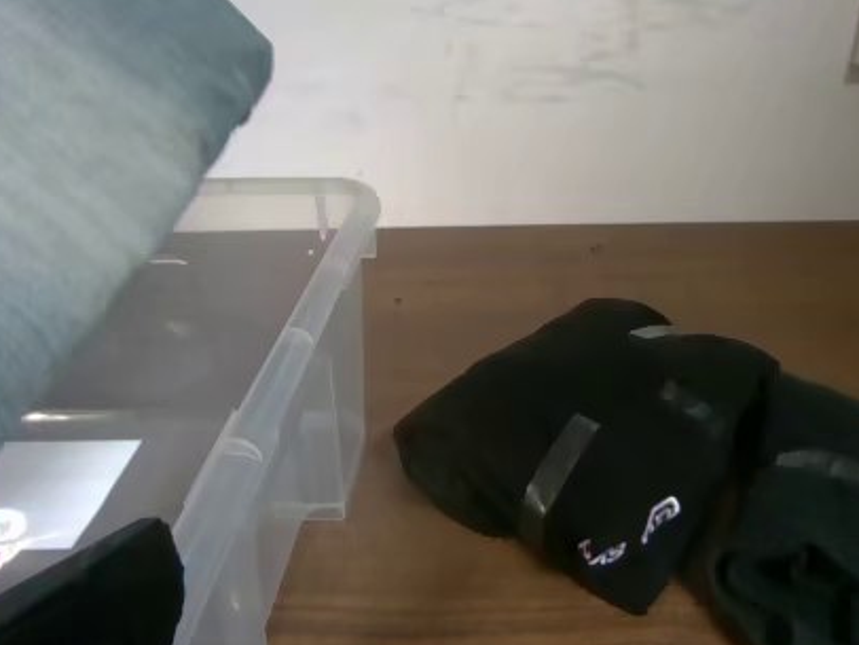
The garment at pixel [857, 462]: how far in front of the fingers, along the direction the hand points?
Something like 7.0 inches.
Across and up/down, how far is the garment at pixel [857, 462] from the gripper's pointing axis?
It's 6.2 inches right and 4.7 inches down.
